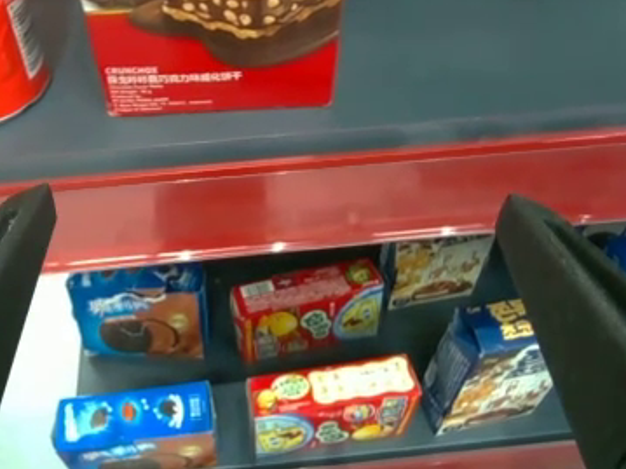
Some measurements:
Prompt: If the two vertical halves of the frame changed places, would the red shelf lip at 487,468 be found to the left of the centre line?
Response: Yes

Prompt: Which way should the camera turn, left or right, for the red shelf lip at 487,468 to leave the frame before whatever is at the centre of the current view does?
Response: Left

